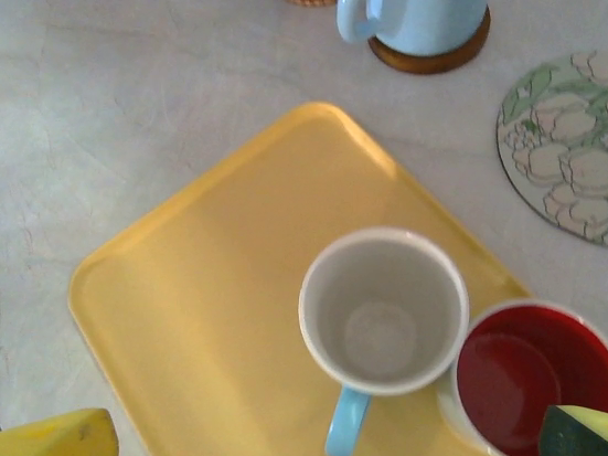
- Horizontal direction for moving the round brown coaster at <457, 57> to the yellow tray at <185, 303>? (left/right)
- left
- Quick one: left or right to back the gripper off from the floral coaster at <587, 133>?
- left
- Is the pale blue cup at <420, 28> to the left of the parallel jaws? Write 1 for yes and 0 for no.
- 0
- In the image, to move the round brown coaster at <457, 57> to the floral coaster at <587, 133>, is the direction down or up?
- down
